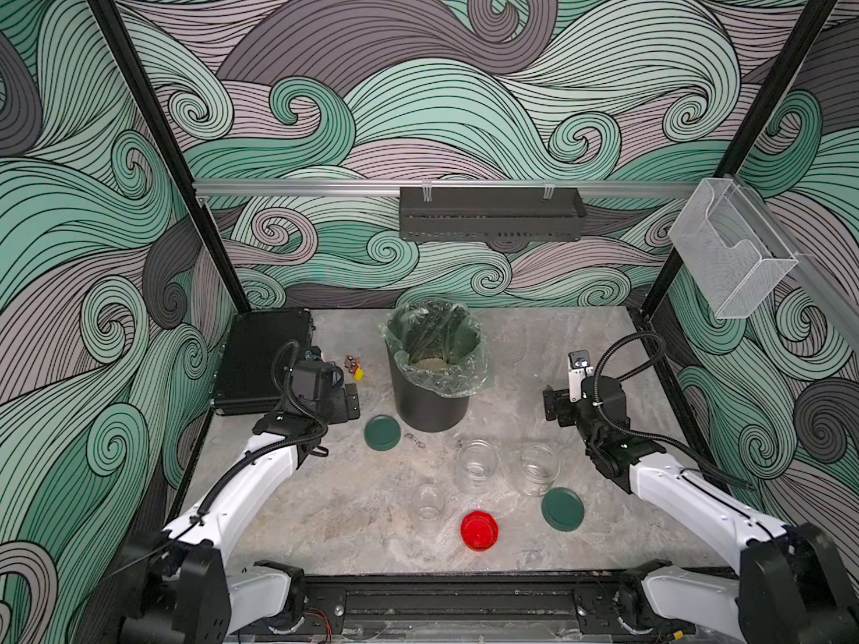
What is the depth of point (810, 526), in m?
0.438
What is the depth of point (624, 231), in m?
1.087
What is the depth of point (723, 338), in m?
0.971
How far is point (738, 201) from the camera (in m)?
0.884
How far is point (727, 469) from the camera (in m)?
0.956
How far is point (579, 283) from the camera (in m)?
1.220
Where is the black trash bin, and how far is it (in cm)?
(424, 409), 95.3 cm
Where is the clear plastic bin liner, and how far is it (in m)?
(439, 347), 1.009 m
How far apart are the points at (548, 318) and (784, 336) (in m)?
0.540
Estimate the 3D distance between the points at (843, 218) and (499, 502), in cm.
77.6
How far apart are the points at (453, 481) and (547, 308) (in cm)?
61.0
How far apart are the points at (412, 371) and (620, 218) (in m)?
0.670
